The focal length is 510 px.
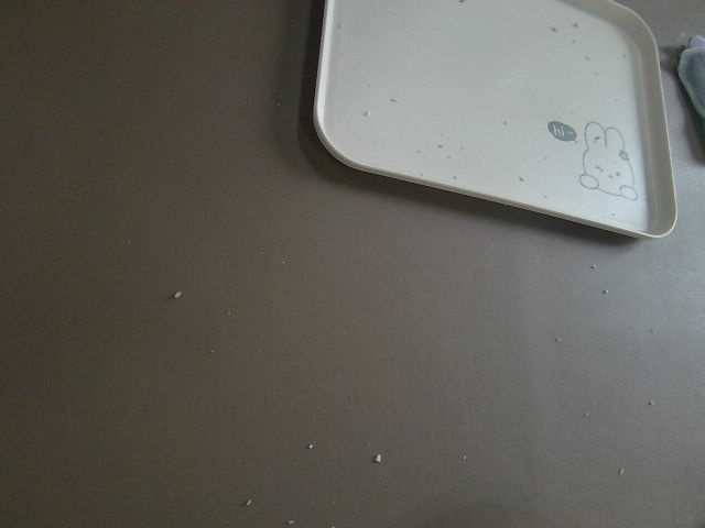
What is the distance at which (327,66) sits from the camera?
1.098ft

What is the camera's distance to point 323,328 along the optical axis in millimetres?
296

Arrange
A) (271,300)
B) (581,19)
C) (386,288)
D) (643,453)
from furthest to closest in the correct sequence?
(581,19)
(643,453)
(386,288)
(271,300)

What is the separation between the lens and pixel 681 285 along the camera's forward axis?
1.352 ft

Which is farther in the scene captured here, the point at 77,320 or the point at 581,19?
the point at 581,19

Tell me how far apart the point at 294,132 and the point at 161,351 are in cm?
15.2

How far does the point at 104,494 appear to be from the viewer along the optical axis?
23.9 centimetres

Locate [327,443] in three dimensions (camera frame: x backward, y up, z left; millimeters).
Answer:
(-281, -97, 14)

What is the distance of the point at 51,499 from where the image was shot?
23.1cm

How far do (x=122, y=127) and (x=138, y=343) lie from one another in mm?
120

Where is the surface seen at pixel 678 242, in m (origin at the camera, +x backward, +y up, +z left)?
(-0.422, 0.020, -0.269)

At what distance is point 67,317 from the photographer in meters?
0.251

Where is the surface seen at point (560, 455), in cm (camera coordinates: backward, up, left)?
(-33.4, -12.3, -13.5)

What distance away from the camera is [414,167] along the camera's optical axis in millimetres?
343

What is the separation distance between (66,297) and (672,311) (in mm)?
420

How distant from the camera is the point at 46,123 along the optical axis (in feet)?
0.880

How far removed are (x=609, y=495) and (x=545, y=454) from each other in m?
0.057

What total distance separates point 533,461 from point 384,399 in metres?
0.110

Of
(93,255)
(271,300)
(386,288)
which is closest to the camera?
(93,255)

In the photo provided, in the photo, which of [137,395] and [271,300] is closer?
[137,395]

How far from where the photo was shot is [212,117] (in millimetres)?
302

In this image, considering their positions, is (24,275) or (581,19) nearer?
(24,275)

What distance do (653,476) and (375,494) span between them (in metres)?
0.212
